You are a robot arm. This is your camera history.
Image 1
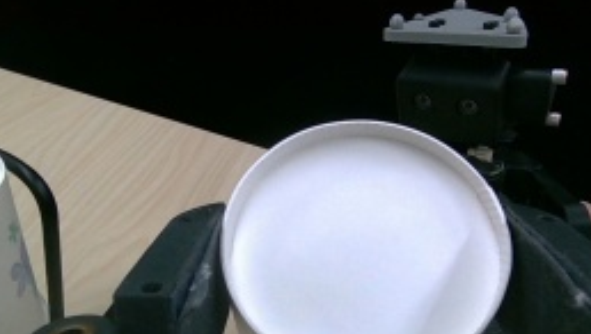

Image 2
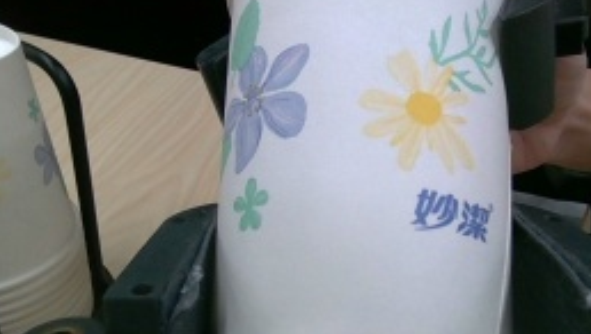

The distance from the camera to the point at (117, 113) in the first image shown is 21.1 in.
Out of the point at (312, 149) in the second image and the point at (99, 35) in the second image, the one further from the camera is the point at (99, 35) in the second image.
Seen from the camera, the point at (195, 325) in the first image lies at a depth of 3.0 in.
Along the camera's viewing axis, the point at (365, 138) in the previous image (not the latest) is 3.7 in out.
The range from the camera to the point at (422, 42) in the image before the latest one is 7.6 in.
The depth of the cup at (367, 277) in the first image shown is 3.3 in.
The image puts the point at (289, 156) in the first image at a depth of 3.6 in.
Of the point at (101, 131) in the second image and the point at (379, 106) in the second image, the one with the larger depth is the point at (101, 131) in the second image.
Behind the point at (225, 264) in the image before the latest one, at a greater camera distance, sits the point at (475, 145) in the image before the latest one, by 4.6 in.
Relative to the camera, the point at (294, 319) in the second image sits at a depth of 2.6 in.
